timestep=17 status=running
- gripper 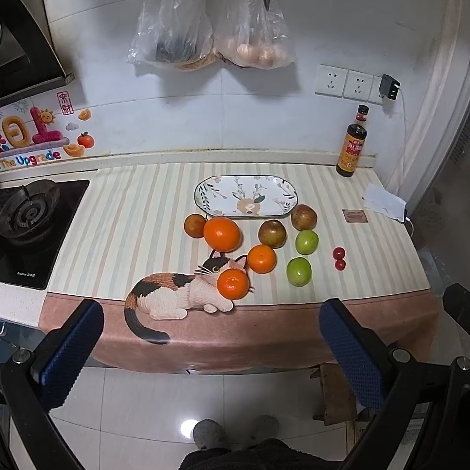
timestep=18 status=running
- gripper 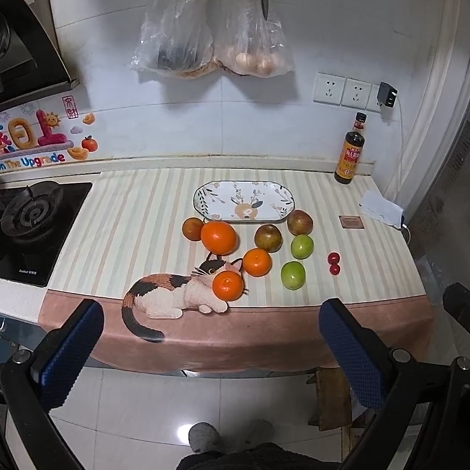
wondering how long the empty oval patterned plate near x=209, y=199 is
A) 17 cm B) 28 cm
B
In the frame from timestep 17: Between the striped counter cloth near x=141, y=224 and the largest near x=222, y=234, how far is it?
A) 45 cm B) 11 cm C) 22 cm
C
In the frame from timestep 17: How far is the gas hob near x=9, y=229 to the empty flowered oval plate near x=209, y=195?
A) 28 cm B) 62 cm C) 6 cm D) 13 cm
B
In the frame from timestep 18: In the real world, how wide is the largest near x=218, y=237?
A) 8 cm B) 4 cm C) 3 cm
A
